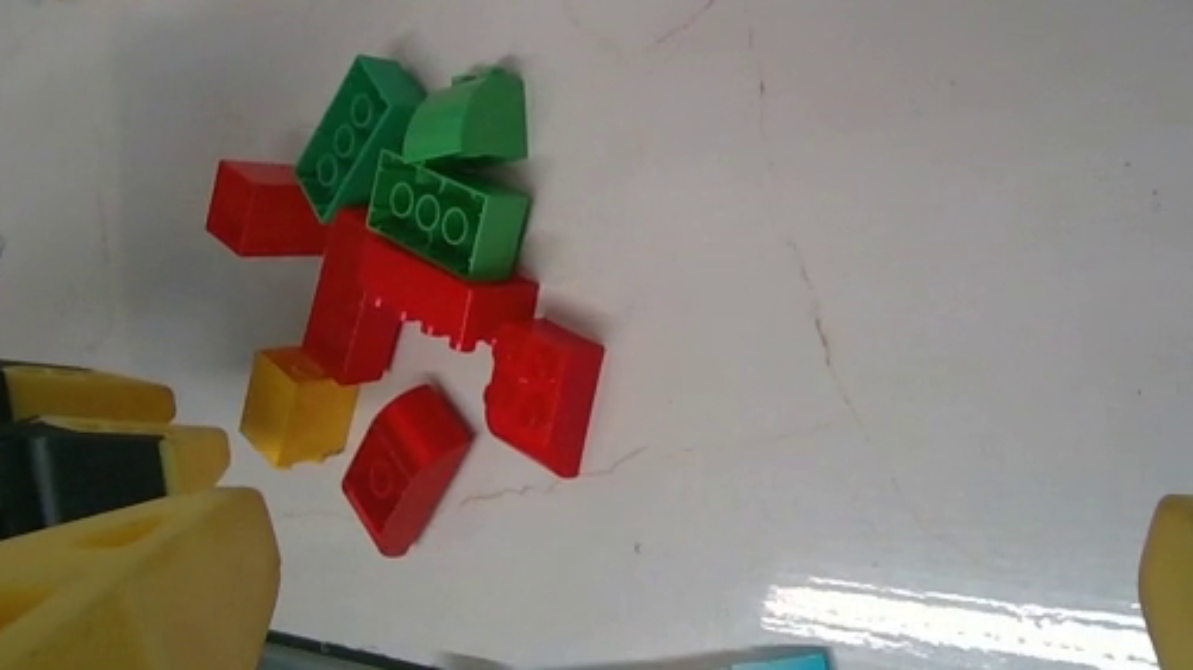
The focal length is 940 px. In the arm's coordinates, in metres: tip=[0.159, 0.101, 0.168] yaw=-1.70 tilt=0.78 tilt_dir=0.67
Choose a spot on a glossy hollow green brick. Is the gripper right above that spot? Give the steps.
Glossy hollow green brick: pixel (364, 122)
Spot straight below the gripper: (1091, 371)
Offset right in the picture ≈ -0.259 m
Offset up in the picture ≈ 0.077 m
Picture right, in the arm's axes = (cos(yaw), sin(yaw)) = (cos(-1.70), sin(-1.70)) = (-0.129, -0.992)
Picture up, in the arm's axes = (-sin(yaw), cos(yaw)) = (0.992, -0.129)
Move = offset right · picture right + offset up · picture up = -0.259 · (-0.129, -0.992) + 0.077 · (0.992, -0.129) = (0.110, 0.247) m
Target = tip + move = (0.159, 0.101) + (0.110, 0.247) = (0.269, 0.348) m
Distance to move = √(0.110² + 0.247²) = 0.270 m
Lined up (within 0.02 m)? 0.270 ≥ 0.02, so no
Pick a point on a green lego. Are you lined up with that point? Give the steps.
Green lego: pixel (471, 119)
Spot straight below the gripper: (1091, 371)
Offset right in the picture ≈ -0.194 m
Offset up in the picture ≈ 0.073 m
Picture right, in the arm's axes = (cos(yaw), sin(yaw)) = (cos(-1.70), sin(-1.70)) = (-0.129, -0.992)
Picture up, in the arm's axes = (-sin(yaw), cos(yaw)) = (0.992, -0.129)
Move = offset right · picture right + offset up · picture up = -0.194 · (-0.129, -0.992) + 0.073 · (0.992, -0.129) = (0.097, 0.183) m
Target = tip + move = (0.159, 0.101) + (0.097, 0.183) = (0.256, 0.284) m
Distance to move = √(0.097² + 0.183²) = 0.207 m
Lined up (within 0.02 m)? 0.207 ≥ 0.02, so no
